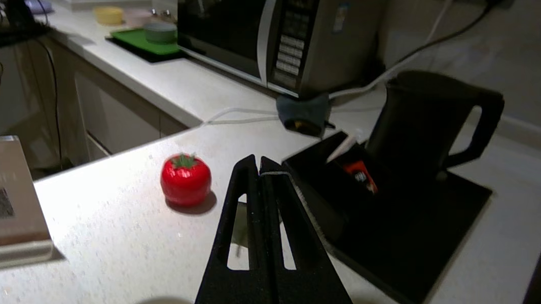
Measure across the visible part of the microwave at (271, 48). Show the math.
Physical size ≈ 58.0 cm
Endpoints: (180, 48), (376, 48)
Size in the image = 376 − 180 = 196 px
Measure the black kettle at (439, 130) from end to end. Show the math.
Physical size ≈ 18.6 cm
Endpoints: (381, 112), (485, 146)
Size in the image = √((485 − 381)² + (146 − 112)²) = 109 px
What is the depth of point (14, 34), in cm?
114.0
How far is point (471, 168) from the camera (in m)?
0.673
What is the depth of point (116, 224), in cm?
46.9
